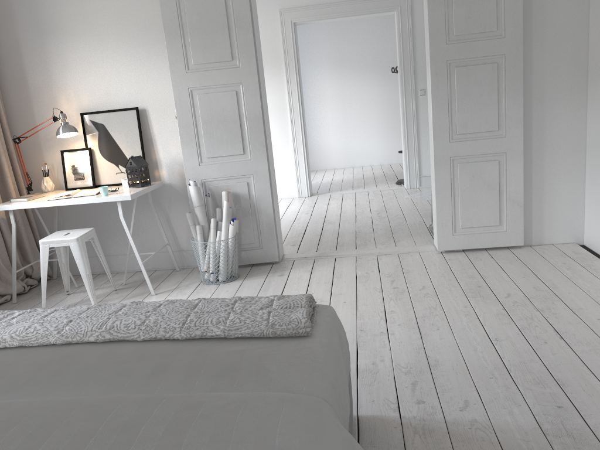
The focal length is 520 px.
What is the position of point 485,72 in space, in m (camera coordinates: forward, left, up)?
(3.84, -1.37, 1.11)

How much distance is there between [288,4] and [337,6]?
644 mm

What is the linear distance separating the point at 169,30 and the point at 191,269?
1.93 meters

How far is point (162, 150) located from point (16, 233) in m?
1.27

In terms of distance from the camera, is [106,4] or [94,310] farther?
[106,4]

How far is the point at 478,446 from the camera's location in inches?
75.0

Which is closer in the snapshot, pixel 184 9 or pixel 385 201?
pixel 184 9

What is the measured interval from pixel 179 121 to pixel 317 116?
6004mm

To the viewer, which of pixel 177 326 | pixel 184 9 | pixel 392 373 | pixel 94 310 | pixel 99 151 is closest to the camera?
pixel 177 326

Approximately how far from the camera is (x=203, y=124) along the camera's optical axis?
4.08m

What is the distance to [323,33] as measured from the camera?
9452 millimetres

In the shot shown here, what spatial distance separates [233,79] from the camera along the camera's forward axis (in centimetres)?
402

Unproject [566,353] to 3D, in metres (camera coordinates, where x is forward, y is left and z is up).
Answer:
(2.49, -1.28, -0.62)

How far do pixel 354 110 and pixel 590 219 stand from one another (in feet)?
20.4

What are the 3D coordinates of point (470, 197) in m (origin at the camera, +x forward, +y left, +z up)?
(4.06, -1.33, 0.20)

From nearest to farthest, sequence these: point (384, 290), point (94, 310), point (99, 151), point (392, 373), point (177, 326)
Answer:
point (177, 326)
point (94, 310)
point (392, 373)
point (384, 290)
point (99, 151)

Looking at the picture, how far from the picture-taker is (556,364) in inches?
94.6

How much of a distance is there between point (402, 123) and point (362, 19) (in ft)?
10.8

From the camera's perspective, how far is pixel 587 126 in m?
3.90

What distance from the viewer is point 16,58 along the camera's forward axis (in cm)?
424

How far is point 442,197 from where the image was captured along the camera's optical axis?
4.09m

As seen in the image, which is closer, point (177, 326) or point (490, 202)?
point (177, 326)

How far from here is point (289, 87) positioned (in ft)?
23.0
